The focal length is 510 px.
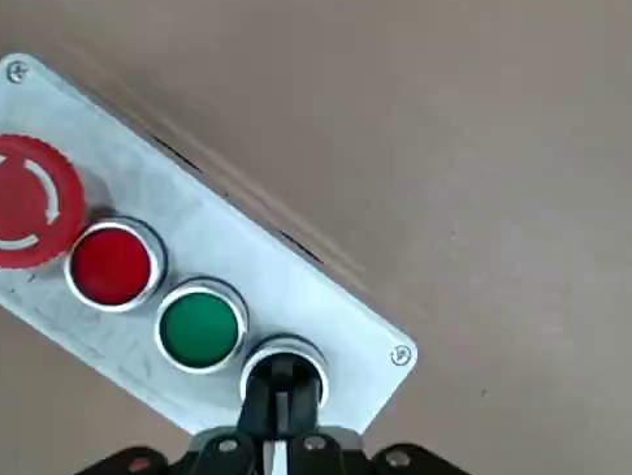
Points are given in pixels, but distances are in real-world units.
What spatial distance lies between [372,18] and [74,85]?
0.131 meters

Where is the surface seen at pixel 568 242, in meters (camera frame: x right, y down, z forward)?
(0.122, 0.002, 0.242)

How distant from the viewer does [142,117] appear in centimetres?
22.1

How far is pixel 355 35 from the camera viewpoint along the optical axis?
223 mm

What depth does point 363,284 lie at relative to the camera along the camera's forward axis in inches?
9.33

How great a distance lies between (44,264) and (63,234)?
0.078ft

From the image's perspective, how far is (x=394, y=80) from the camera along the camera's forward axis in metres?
0.227

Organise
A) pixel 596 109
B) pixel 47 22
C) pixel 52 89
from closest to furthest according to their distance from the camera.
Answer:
pixel 52 89 < pixel 47 22 < pixel 596 109

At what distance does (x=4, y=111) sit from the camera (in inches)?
6.12

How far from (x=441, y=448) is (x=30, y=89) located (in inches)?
9.16

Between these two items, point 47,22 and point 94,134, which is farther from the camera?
point 47,22

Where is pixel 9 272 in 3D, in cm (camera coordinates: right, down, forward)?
(-9.8, 1.1, 16.1)

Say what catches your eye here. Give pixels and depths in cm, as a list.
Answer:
- large red cap (8,201): 14.0 cm

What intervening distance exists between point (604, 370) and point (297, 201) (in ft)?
0.572

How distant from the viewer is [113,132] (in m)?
0.158

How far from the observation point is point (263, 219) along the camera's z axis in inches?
9.05

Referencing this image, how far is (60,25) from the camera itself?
8.42 inches

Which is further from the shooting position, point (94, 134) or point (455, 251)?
point (455, 251)
